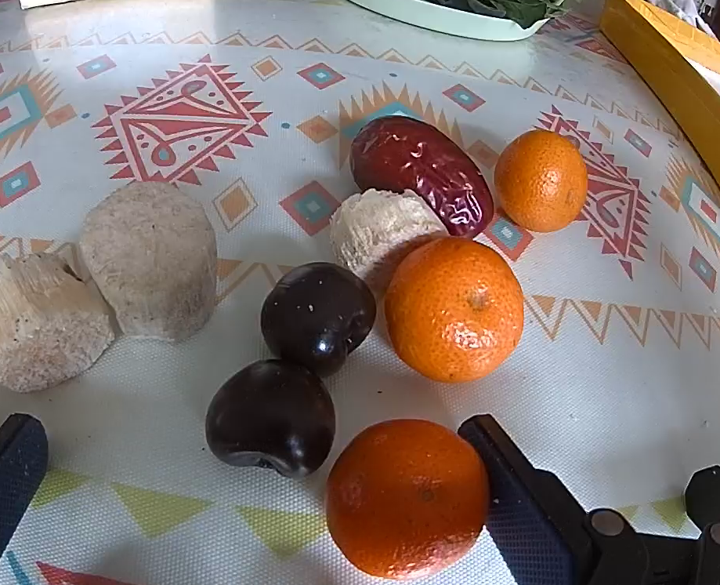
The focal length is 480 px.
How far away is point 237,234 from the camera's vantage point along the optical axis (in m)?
0.15

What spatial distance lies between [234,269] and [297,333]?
4.1 cm

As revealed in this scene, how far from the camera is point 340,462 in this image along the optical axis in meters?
0.10

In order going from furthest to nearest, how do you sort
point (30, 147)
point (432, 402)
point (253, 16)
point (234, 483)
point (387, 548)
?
point (253, 16)
point (30, 147)
point (432, 402)
point (234, 483)
point (387, 548)

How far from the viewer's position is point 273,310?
11.3cm

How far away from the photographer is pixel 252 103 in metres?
0.19

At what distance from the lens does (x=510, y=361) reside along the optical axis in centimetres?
13.9

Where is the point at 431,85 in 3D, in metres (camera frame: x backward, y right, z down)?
(-0.222, 0.039, -0.101)

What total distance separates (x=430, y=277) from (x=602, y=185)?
14.1 centimetres

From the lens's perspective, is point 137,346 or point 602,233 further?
point 602,233

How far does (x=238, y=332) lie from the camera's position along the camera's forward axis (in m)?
0.13

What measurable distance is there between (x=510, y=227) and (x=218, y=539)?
140mm

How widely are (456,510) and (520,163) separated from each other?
0.11 metres

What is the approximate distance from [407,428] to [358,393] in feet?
0.10

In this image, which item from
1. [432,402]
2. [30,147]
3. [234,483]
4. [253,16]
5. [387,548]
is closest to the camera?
[387,548]

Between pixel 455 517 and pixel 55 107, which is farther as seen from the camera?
pixel 55 107

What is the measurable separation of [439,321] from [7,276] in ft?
0.33

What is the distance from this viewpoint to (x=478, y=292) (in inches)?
4.38

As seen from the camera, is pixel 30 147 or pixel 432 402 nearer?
pixel 432 402

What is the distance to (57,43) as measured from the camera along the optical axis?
0.20 meters

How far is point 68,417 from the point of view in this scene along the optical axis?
0.10 meters

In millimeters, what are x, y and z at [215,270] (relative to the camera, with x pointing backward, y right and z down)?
(-114, -35, -5)

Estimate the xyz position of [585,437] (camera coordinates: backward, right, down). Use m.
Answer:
(-0.129, 0.070, 0.043)
